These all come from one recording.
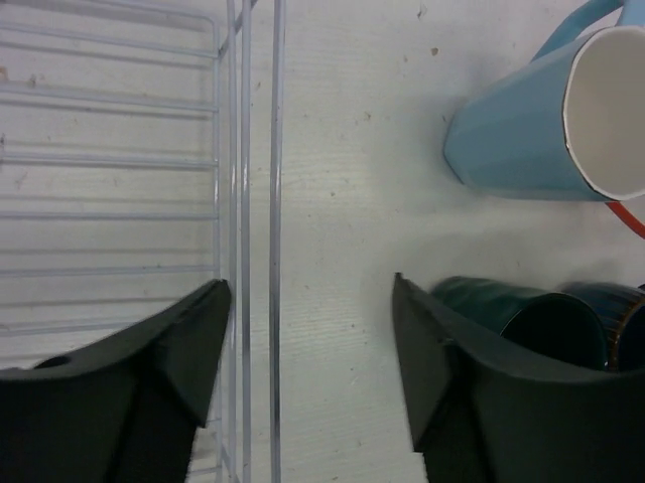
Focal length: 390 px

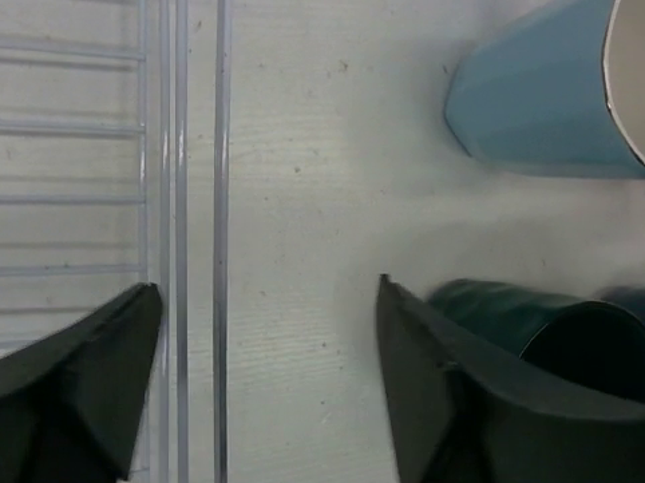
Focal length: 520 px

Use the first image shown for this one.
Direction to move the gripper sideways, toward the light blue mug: right.
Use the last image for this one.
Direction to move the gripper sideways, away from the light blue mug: left.
